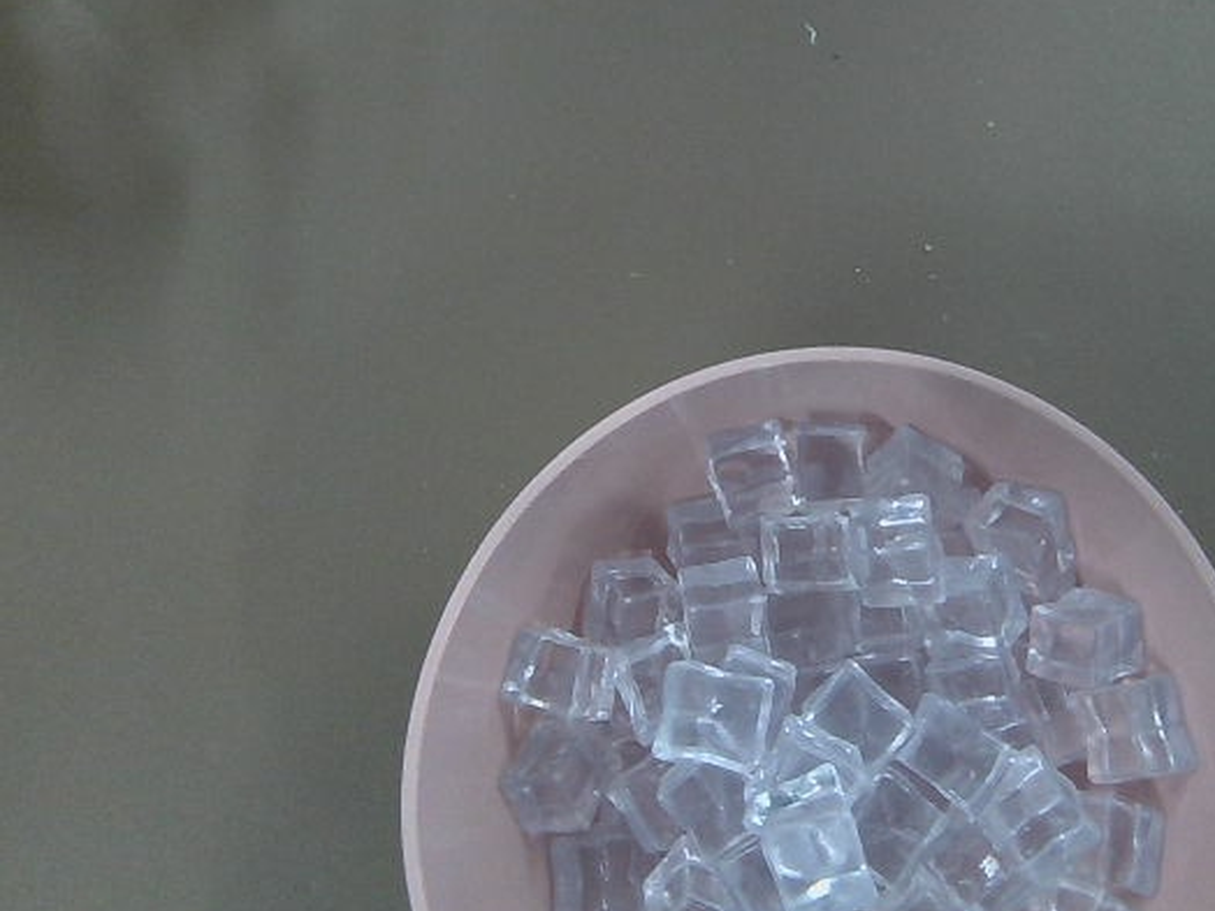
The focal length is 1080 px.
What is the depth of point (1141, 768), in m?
0.274
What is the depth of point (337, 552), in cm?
33.9
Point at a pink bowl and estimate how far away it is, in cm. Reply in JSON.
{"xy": [476, 879], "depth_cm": 25.8}
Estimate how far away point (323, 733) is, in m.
0.331
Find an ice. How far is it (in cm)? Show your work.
Position in the image: (1083, 633)
Opposite edges: (1030, 637), (1141, 637)
Size in pixels = 1141 - 1030 = 111 px
Real size: about 2.9 cm
Distance from the camera = focal length * real size / size in pixels = 1080 * 2.9 / 111 = 28.2 cm
